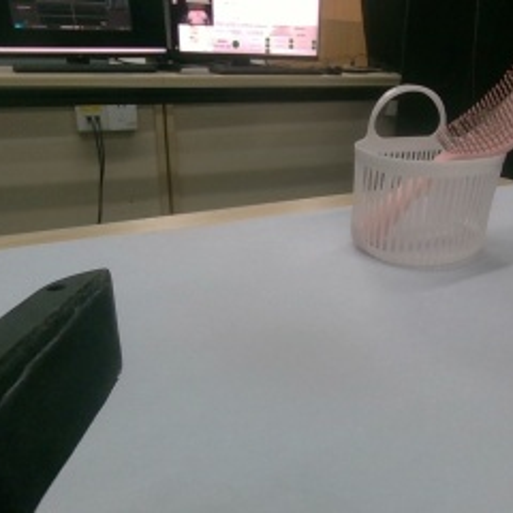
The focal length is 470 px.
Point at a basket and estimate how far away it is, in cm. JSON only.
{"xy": [422, 197], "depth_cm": 37.1}
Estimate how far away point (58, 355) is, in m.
0.071
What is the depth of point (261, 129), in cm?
163.2
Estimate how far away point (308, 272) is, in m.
0.388
